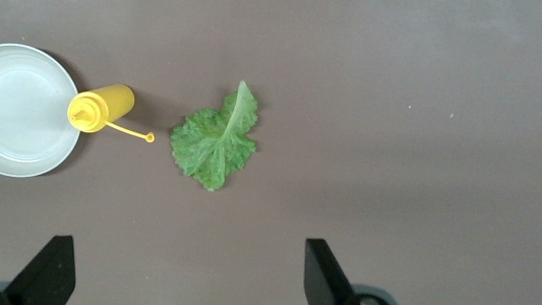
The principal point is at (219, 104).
Tell me where the yellow squeeze bottle is, measured from the fingertips: x, y, z in centimeters, camera axes x right, y forward, z up.
(-13.0, 27.5, 5.3)
the fingertips are the origin. camera axes are x right, y forward, z up. where is the leaf, in centimeters?
(0.2, 42.0, -0.5)
